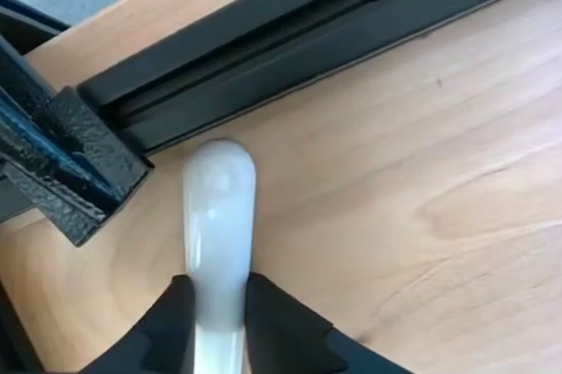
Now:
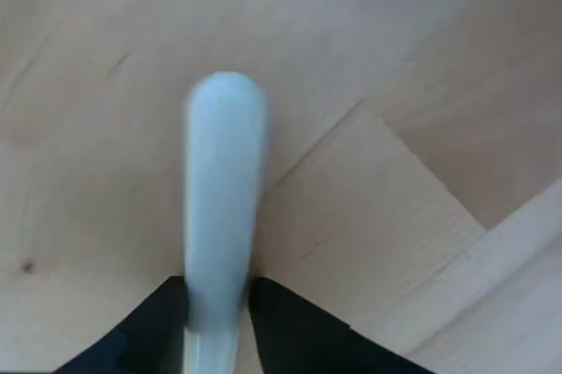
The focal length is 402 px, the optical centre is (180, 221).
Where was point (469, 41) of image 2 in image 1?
out of view
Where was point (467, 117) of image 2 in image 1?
out of view
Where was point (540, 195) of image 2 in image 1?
out of view
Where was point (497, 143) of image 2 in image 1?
out of view
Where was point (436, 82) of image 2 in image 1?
out of view
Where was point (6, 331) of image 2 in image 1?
hidden
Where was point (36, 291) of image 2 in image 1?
hidden
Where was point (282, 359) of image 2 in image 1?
on the gripper
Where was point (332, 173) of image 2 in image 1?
out of view
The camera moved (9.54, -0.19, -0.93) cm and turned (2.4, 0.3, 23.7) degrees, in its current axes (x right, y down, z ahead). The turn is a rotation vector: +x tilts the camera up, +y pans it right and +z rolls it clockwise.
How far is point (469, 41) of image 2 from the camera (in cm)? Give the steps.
In image 1: out of view, so can't triangulate
Estimated depth ≈ 8.9 cm
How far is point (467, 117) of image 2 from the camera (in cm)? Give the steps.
In image 1: out of view, so can't triangulate
Estimated depth ≈ 9.3 cm
